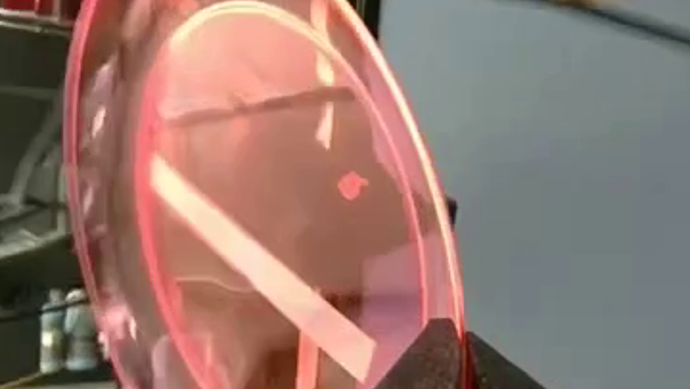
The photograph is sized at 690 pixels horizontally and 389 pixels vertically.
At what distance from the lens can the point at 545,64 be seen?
0.434 metres

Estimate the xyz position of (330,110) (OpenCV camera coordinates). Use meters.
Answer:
(-0.003, -0.018, 0.140)

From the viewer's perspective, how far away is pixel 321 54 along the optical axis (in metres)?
0.140

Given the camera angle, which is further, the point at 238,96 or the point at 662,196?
the point at 662,196

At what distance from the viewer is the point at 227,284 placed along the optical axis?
0.165m

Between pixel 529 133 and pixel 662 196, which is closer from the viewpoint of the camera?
pixel 662 196

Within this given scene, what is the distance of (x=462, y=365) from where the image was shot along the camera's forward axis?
0.282 ft

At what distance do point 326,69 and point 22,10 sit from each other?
4646 mm

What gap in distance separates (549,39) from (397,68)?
226 mm

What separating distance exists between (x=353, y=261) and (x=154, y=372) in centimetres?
8.3

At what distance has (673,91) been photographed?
1.103 feet

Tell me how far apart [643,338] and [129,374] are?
0.927 feet

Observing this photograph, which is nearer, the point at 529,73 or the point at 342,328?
the point at 342,328

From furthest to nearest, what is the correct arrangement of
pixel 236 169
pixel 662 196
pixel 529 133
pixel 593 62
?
pixel 529 133
pixel 593 62
pixel 662 196
pixel 236 169

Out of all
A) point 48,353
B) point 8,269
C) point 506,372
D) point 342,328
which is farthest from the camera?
point 48,353

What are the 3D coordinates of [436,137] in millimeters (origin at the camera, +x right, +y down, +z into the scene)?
(83, -51, 565)

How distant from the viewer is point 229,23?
159mm

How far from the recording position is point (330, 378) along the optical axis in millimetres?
141

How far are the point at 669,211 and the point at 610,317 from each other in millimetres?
75

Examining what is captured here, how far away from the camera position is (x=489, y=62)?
0.494m

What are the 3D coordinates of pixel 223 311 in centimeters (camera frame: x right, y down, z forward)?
(-3.2, 3.1, 16.7)

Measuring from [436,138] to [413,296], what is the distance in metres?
0.450

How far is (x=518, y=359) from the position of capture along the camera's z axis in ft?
1.437
